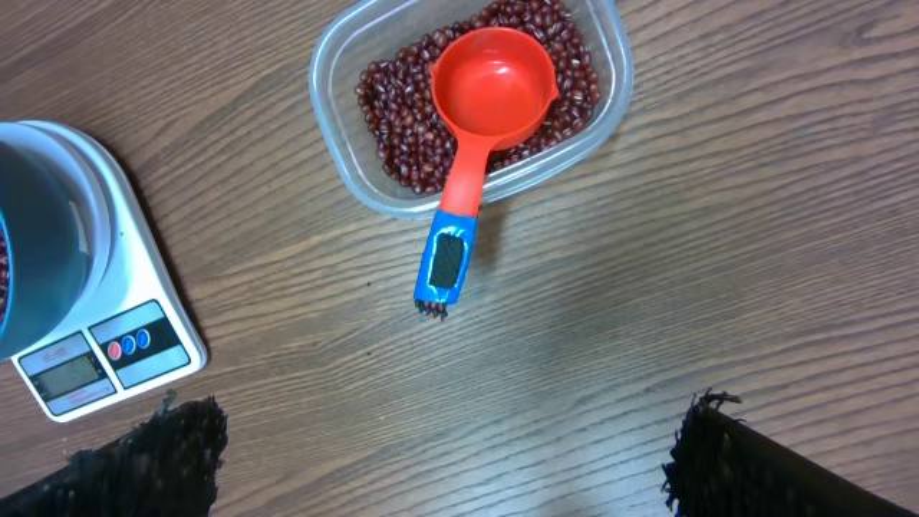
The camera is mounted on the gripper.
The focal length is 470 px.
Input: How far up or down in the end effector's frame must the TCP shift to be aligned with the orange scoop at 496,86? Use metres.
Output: 0.049 m up.
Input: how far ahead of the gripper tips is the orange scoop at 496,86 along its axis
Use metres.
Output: 0.211 m.
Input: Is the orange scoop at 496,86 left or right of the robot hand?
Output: Right.
